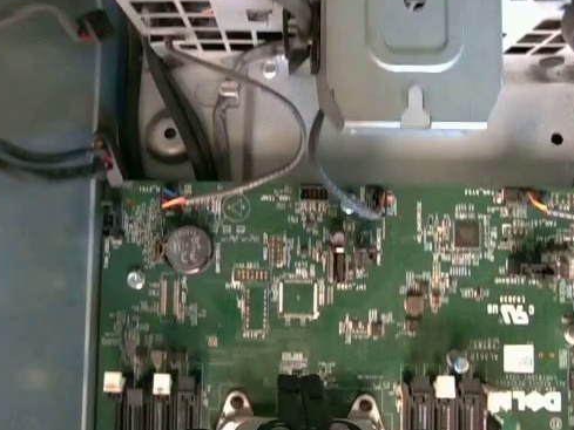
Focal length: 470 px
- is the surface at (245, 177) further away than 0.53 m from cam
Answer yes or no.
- no
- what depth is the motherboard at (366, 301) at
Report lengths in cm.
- The estimated depth of the motherboard at (366, 301) from the camera is 20.6 cm.
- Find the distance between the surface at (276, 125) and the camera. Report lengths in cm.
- The distance between the lens and the surface at (276, 125) is 22.3 cm.
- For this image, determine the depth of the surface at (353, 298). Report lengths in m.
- The distance between the lens and the surface at (353, 298) is 0.207 m.
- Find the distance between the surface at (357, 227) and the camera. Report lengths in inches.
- The distance from the camera to the surface at (357, 227) is 8.1 in.
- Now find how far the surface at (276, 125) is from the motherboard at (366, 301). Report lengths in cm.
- In the real scene, the motherboard at (366, 301) and the surface at (276, 125) are separated by 9.2 cm, point to point.
